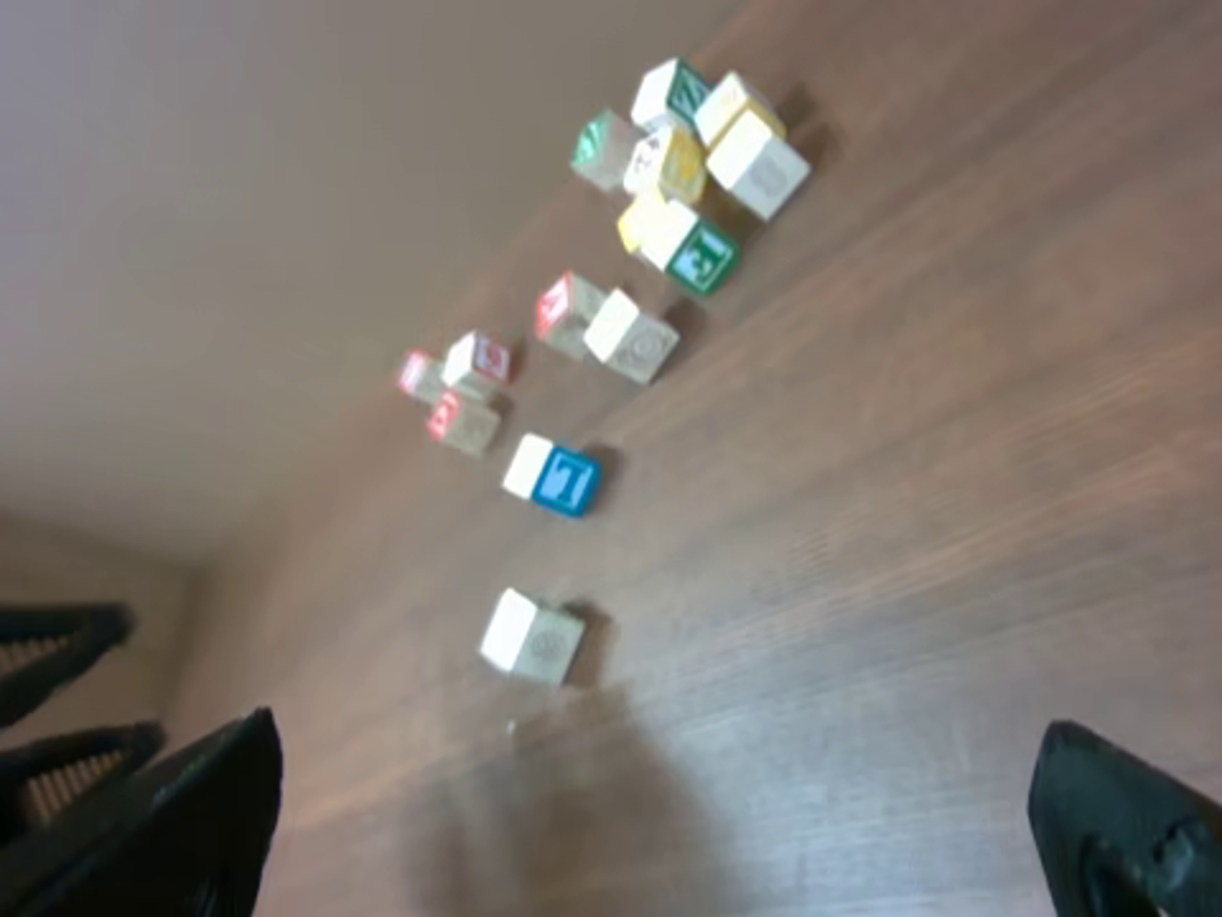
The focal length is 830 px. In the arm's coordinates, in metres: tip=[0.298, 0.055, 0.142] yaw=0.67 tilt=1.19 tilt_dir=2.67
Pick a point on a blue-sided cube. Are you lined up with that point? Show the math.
Blue-sided cube: at (553, 475)
Spot straight below the gripper: (1148, 871)
Gap right in the picture ≈ -0.208 m
Gap up in the picture ≈ 0.187 m
Picture right, in the arm's axes = (cos(yaw), sin(yaw)) = (cos(0.67), sin(0.67)) = (0.784, 0.621)
Picture up, in the arm's axes = (-sin(yaw), cos(yaw)) = (-0.621, 0.784)
Move = gap right × picture right + gap up × picture up = -0.208 × (0.784, 0.621) + 0.187 × (-0.621, 0.784) = (-0.279, 0.017) m
Goal = tip + move = (0.298, 0.055) + (-0.279, 0.017) = (0.019, 0.072) m
Distance to move = √((-0.279)² + 0.017²) = 0.280 m
Lined up (within 0.02 m)? 0.280 ≥ 0.02, so no
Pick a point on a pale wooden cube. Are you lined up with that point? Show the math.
Pale wooden cube: at (632, 340)
Spot straight below the gripper: (1148, 871)
Gap right in the picture ≈ -0.152 m
Gap up in the picture ≈ 0.237 m
Picture right, in the arm's axes = (cos(yaw), sin(yaw)) = (cos(0.67), sin(0.67)) = (0.784, 0.621)
Picture up, in the arm's axes = (-sin(yaw), cos(yaw)) = (-0.621, 0.784)
Move = gap right × picture right + gap up × picture up = -0.152 × (0.784, 0.621) + 0.237 × (-0.621, 0.784) = (-0.266, 0.091) m
Goal = tip + move = (0.298, 0.055) + (-0.266, 0.091) = (0.032, 0.146) m
Distance to move = √((-0.266)² + 0.091²) = 0.281 m
Lined up (within 0.02 m)? 0.281 ≥ 0.02, so no
